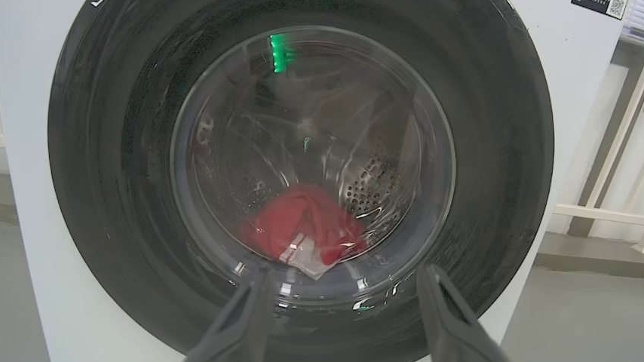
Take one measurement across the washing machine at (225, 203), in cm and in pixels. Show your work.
Actual size ≈ 52.6 cm
Edge pixels: (16, 203), (551, 203)
Size in pixels = 551 - 16 = 535 px
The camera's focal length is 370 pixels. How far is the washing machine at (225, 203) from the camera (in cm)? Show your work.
Depth = focal length * actual size / size in pixels = 370 * 52.6 / 535 = 36.4 cm
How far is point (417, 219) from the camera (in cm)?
43.9
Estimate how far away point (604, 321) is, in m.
1.058
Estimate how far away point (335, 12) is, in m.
0.307
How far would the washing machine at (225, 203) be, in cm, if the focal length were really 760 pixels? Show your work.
Depth = focal length * actual size / size in pixels = 760 * 52.6 / 535 = 74.7 cm
